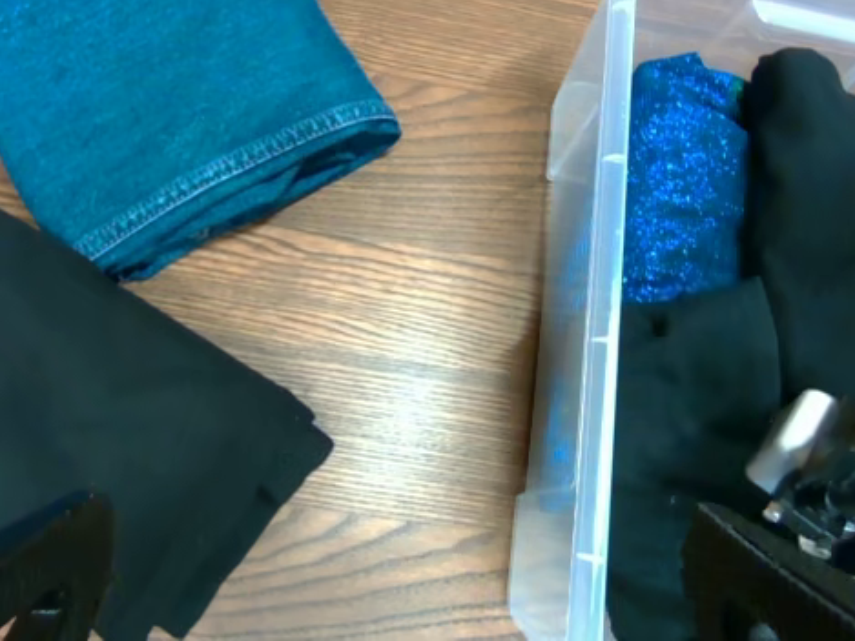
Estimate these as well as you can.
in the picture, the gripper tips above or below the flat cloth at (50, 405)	Below
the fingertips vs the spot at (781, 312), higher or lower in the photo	Lower
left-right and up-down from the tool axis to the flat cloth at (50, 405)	Left: 16.1 centimeters, down: 8.7 centimeters
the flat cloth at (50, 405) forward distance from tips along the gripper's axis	15.7 centimeters
